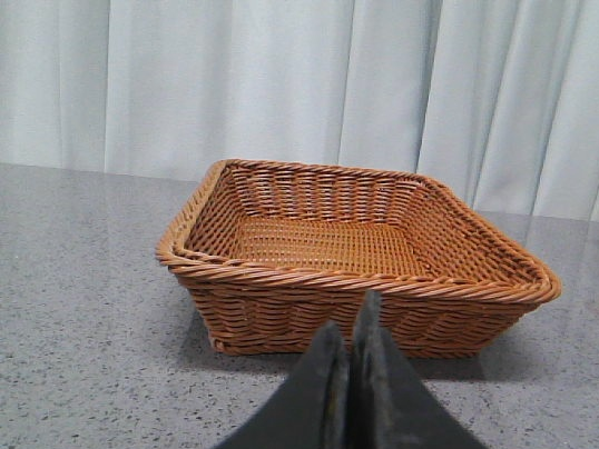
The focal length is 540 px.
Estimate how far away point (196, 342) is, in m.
0.341
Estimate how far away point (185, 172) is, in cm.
76.3
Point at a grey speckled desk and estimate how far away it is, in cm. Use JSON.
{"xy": [90, 335], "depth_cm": 33.6}
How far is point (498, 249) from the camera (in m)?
0.405
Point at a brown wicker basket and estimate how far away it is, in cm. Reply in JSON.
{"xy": [356, 283], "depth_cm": 29.1}
